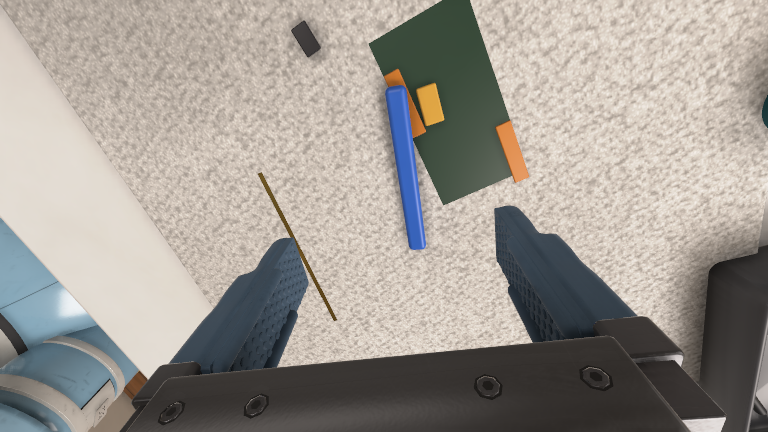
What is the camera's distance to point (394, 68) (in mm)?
226

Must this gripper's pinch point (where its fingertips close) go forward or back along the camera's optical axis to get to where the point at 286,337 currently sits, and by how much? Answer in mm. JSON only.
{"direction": "back", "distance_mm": 29}

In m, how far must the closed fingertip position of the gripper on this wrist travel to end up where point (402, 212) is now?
0.122

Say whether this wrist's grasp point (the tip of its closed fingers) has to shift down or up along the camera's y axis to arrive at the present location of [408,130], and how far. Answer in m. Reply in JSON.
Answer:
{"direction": "up", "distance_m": 0.079}

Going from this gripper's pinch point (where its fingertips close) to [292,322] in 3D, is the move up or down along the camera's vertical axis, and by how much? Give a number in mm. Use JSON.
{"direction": "down", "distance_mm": 29}

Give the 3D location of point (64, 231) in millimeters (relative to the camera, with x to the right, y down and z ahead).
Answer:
(-316, 15, 309)

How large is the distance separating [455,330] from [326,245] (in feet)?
0.529

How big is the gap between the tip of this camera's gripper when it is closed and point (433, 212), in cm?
12.6

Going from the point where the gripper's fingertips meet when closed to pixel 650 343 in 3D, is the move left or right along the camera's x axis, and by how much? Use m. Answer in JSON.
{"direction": "right", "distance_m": 0.050}

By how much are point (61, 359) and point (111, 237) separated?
287mm

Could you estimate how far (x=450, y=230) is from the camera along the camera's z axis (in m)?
0.278

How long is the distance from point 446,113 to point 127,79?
243mm

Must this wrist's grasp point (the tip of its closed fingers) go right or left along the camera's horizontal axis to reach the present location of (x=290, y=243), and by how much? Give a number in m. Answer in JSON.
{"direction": "left", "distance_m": 0.050}

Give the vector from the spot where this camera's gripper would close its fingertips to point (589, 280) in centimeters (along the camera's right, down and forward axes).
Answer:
(5.2, 0.2, -6.5)

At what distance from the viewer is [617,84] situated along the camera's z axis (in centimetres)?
22.4

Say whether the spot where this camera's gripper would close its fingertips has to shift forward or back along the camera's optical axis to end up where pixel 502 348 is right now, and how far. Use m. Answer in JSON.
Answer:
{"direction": "back", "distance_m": 0.091}

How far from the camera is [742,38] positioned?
20.9 centimetres

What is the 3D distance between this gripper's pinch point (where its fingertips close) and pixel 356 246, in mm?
140

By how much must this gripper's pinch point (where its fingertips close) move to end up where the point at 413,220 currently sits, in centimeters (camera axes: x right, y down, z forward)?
(2.0, -1.2, 11.5)

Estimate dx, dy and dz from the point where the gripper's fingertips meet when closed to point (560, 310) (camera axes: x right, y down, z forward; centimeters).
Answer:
(4.0, 0.9, -7.2)
